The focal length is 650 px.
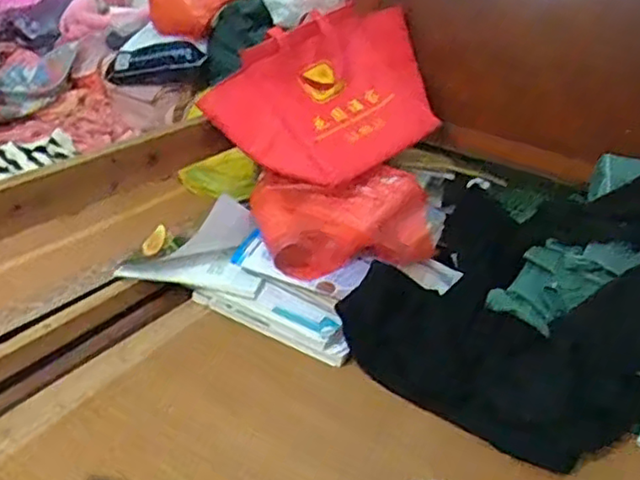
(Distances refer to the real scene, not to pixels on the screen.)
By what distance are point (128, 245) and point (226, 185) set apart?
0.798 ft

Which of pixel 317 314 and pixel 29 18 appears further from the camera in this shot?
pixel 29 18

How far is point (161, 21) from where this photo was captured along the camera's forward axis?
1386 millimetres

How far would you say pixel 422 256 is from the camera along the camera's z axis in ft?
3.604

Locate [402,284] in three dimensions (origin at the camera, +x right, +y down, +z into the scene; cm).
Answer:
(12.9, 6.9, 102.2)

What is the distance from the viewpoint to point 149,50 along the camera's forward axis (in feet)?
4.599

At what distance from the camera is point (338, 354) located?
0.983m

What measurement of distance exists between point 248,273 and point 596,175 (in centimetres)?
58.5

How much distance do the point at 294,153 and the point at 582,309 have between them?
1.699 ft

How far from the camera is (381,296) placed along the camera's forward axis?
3.302 feet

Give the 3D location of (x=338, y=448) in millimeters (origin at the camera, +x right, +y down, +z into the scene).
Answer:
(23, 268, 836)

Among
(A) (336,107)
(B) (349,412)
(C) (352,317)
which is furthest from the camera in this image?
(A) (336,107)

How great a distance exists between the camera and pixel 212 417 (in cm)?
88.1

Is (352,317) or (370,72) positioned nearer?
(352,317)

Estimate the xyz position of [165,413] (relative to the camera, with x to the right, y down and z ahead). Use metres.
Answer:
(-0.207, 0.233, 0.870)

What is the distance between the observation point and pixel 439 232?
43.57 inches

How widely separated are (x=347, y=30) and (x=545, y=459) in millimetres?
731

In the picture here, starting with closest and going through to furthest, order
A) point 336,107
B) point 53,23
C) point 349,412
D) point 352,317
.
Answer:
1. point 349,412
2. point 352,317
3. point 336,107
4. point 53,23

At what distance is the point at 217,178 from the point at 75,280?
357 millimetres

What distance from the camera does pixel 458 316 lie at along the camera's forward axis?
1.011 m

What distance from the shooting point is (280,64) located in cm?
109.5

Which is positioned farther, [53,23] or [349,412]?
[53,23]

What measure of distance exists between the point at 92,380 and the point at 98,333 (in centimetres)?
10.6
